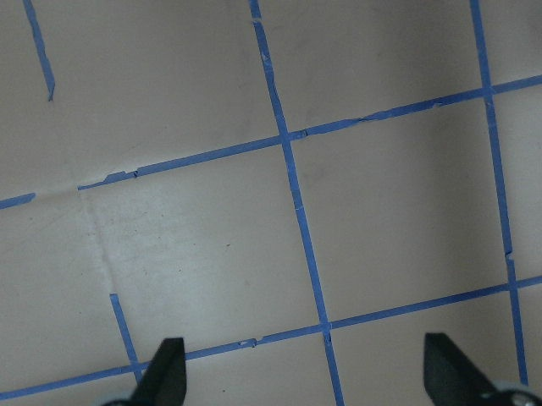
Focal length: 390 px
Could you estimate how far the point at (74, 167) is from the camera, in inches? 18.1 in, roughly.
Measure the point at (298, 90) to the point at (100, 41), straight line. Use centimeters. I get 22.8 cm.
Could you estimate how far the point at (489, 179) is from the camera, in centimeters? About 46.7 cm.
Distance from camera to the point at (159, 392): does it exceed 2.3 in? Yes.
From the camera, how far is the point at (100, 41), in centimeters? 43.8 cm.
